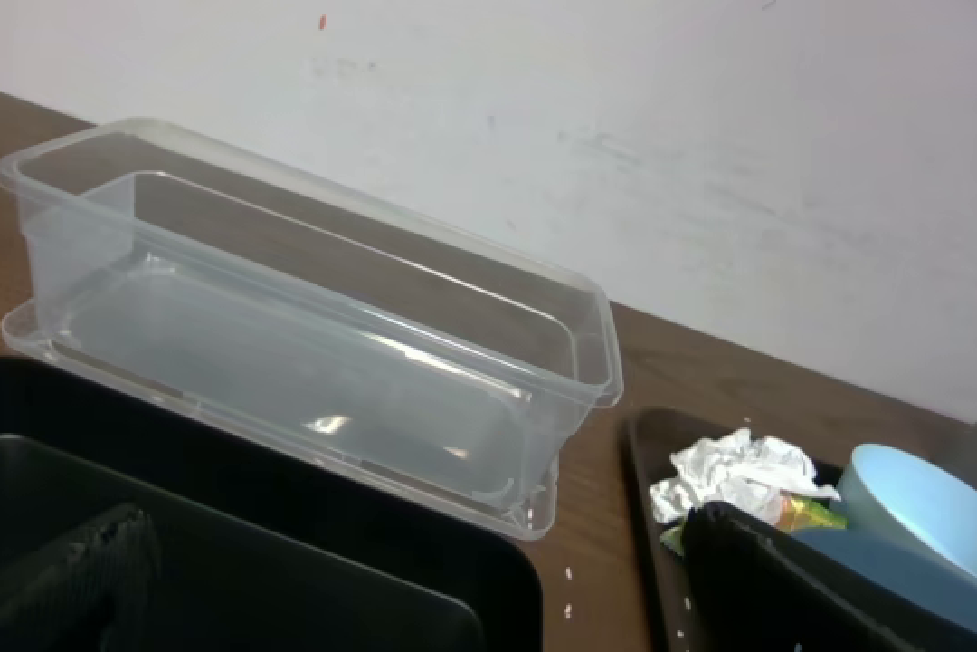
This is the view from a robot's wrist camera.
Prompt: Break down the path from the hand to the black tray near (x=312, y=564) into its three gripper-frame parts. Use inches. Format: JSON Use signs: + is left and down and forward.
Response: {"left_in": 1.9, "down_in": 5.7, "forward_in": 4.9}

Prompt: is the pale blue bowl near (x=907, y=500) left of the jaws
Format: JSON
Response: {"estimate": false}

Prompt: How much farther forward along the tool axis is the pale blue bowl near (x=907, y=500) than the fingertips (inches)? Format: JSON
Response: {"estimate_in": 8.9}

